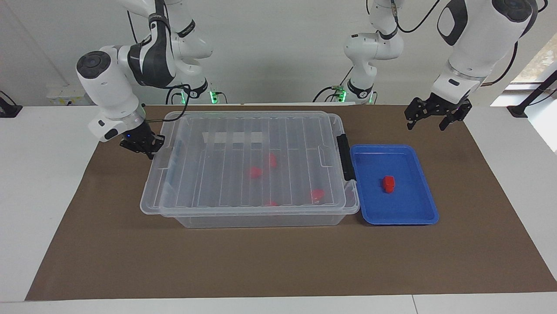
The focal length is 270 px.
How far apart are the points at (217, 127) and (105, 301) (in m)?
0.612
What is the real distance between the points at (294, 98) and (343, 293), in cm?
152.0
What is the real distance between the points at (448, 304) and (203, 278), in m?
0.729
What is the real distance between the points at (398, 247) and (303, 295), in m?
0.351
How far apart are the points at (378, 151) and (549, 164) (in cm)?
71.2
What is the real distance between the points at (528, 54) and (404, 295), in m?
2.006
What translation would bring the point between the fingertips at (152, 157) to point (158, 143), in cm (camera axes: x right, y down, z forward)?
5.3, -3.9, -7.6
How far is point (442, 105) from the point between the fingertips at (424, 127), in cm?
12.4
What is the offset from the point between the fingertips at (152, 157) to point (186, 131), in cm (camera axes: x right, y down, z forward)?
8.6, -8.6, 6.1
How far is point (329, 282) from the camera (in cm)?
80.8
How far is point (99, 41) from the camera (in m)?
1.598
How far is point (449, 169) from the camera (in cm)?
105.9
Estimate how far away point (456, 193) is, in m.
1.000
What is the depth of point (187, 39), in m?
1.057
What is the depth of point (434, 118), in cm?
122.0
